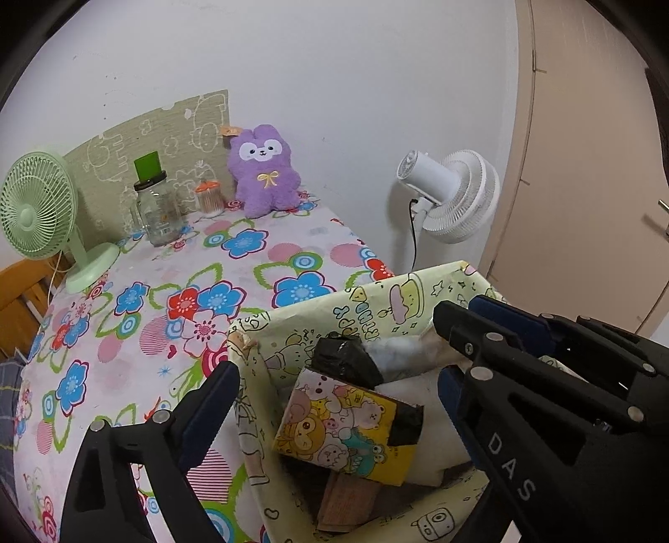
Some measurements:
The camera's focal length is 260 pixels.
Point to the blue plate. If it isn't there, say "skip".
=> skip
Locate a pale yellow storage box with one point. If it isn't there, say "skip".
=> (x=401, y=292)
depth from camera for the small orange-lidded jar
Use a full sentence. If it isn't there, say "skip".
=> As far as I can tell, the small orange-lidded jar is 47.4 centimetres from the camera.
